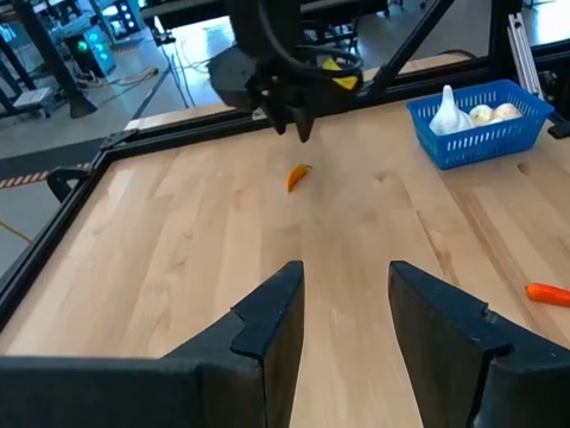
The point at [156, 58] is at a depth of 4.603 m.
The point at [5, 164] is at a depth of 3.134 m.
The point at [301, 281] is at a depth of 0.092 m.
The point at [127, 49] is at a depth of 5.232 m.
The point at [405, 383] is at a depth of 0.293 m.
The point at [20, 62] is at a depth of 3.902 m.
